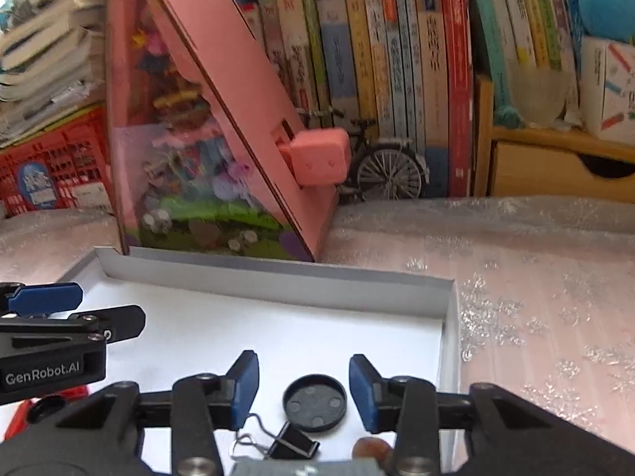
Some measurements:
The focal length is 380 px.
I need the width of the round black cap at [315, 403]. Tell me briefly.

That'd be about 0.034m.

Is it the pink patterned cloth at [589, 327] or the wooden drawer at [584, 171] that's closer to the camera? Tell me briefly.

Should be the pink patterned cloth.

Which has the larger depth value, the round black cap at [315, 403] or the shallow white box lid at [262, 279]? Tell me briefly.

The shallow white box lid, it's more distant.

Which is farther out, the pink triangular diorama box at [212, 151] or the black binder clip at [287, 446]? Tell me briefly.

The pink triangular diorama box is farther.

